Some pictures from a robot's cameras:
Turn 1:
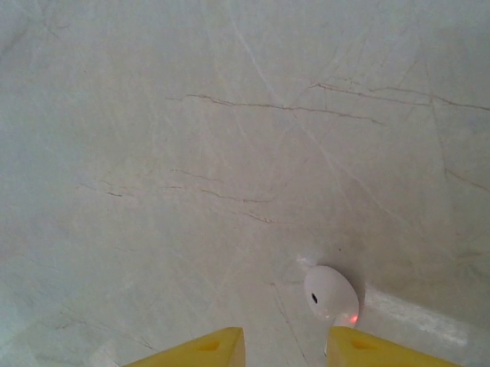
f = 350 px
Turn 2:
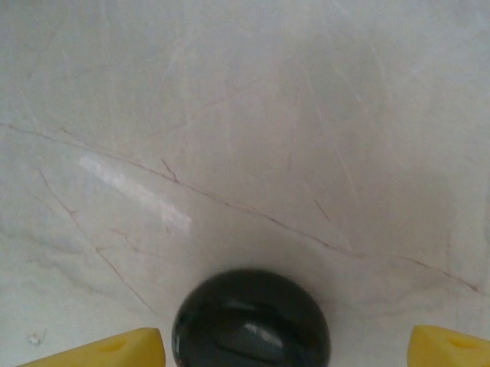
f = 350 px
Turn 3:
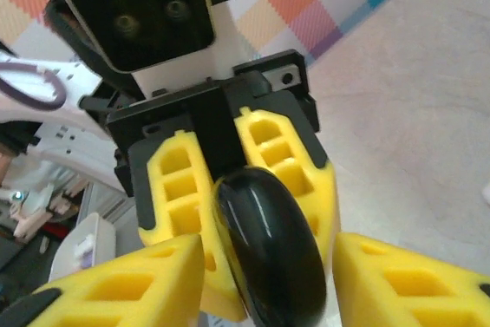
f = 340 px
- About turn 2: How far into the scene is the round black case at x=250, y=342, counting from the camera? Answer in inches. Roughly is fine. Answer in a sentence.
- The depth of the round black case at x=250, y=342 is 4 inches.
